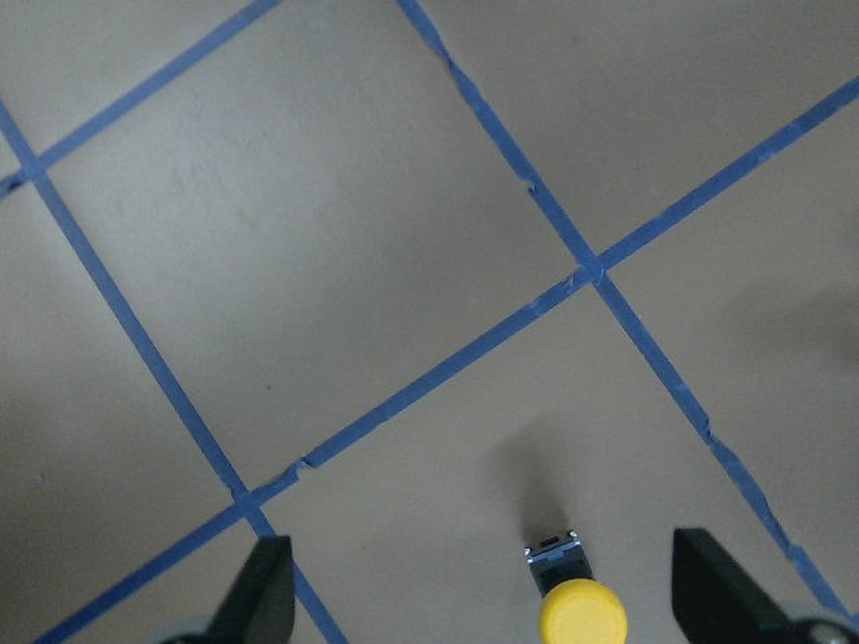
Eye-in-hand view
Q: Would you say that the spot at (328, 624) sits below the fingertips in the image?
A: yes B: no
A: A
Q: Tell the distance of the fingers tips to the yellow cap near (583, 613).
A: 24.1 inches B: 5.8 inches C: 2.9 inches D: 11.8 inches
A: B
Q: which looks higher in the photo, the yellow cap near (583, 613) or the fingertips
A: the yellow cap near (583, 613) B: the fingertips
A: B
